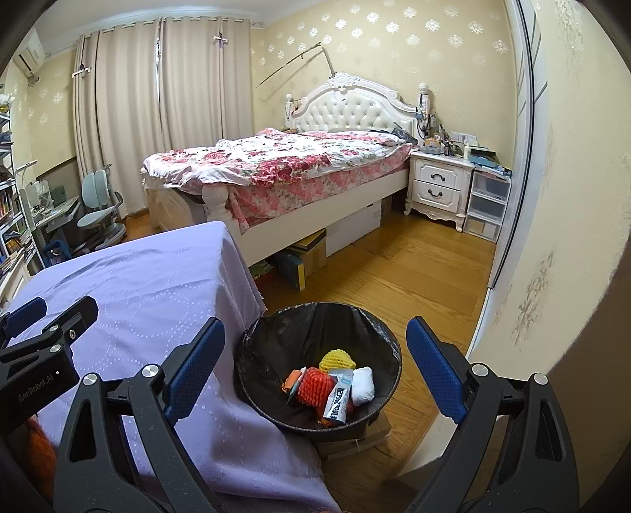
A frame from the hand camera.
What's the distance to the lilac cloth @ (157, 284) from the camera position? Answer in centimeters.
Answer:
Looks like 33.4 cm.
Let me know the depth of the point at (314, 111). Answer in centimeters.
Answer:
Roughly 253.5 cm.
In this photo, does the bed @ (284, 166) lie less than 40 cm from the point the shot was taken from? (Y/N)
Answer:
N.
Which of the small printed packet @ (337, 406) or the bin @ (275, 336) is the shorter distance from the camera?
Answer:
Looks like the small printed packet.
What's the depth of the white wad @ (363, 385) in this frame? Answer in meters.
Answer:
About 0.350 m from the camera.
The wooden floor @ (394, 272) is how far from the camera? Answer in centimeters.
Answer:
Estimated at 131.6 cm.
